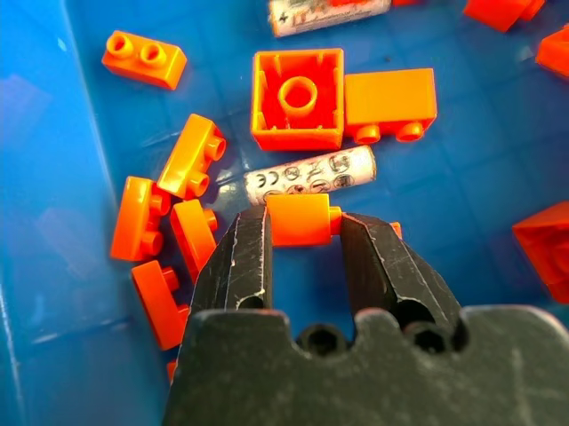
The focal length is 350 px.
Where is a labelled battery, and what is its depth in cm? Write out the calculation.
Location: (348, 168)
Endpoints: (246, 192), (374, 162)
Apparent size = sqrt((374 - 246)^2 + (192 - 162)^2) = 131 px
Actual size: about 4.6 cm
Depth = focal length * actual size / apparent size = 350 * 4.6 / 131 = 12.3 cm
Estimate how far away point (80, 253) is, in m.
0.11
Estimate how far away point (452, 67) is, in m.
0.14
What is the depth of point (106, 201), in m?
0.13
